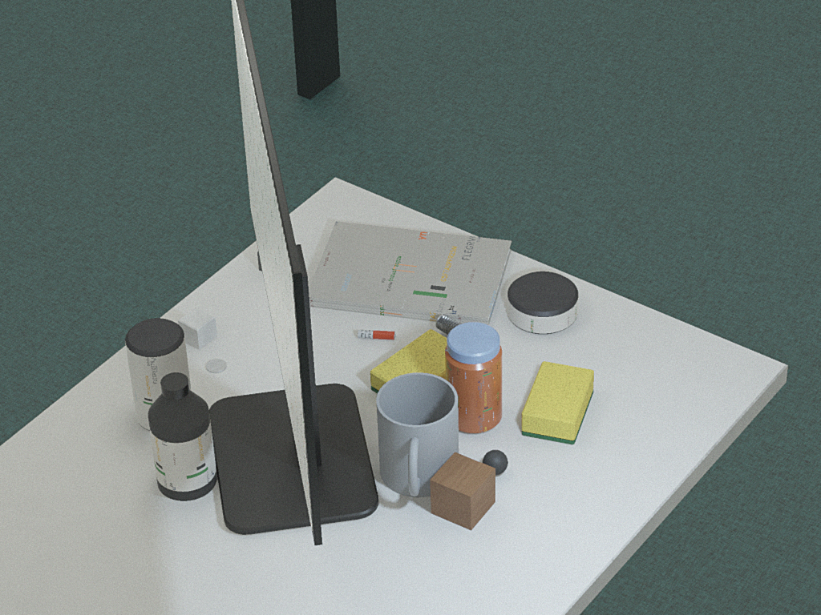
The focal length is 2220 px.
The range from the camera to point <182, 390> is 236 centimeters.
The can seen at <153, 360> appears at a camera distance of 245 centimeters.
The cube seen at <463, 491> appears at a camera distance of 236 centimeters.
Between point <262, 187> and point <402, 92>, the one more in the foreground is point <262, 187>.
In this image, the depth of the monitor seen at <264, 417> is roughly 252 centimeters.
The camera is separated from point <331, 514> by 240 centimeters.
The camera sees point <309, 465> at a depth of 211 centimeters.
